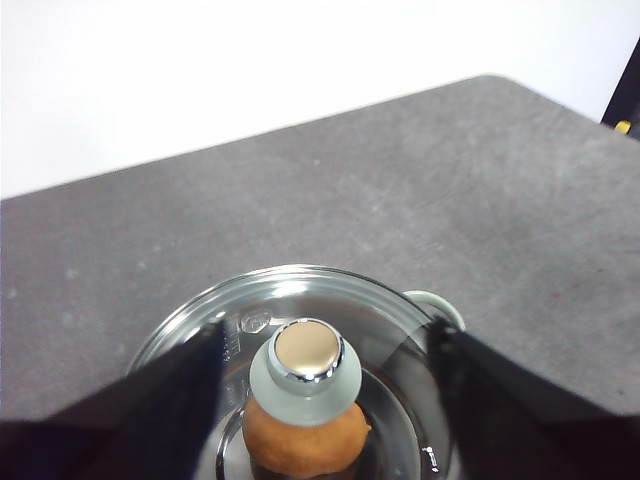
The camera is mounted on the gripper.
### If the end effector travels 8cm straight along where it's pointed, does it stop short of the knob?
Yes.

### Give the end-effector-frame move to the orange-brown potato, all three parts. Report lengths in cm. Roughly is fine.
Left: 1cm, down: 16cm and forward: 12cm.

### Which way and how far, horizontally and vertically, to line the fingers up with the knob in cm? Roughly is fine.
Left: 1cm and down: 9cm.

